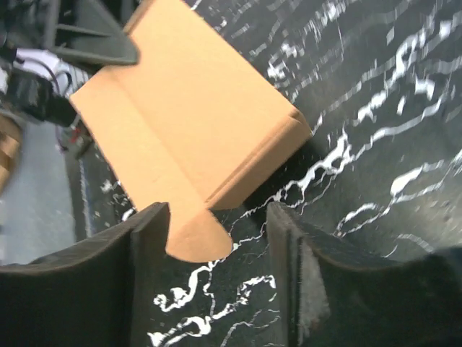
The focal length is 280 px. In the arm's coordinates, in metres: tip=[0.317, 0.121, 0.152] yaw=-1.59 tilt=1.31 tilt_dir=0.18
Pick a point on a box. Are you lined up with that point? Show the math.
Box: pixel (191, 129)
Spot straight below the gripper: (308, 238)
Error right in the picture ~ -0.043 m
Error up in the picture ~ 0.073 m
Picture right, in the arm's axes = (cos(yaw), sin(yaw)) = (cos(-1.59), sin(-1.59)) = (-0.019, -1.000)
Picture up, in the arm's axes = (-sin(yaw), cos(yaw)) = (1.000, -0.019)
Move = error right * picture right + error up * picture up = -0.043 * (-0.019, -1.000) + 0.073 * (1.000, -0.019) = (0.074, 0.042) m
New position = tip + move = (0.317, 0.121) + (0.074, 0.042) = (0.391, 0.163) m
Distance to move = sqrt(0.074**2 + 0.042**2) = 0.085 m
Lined up (within 0.02 m)? 0.085 >= 0.02, so no
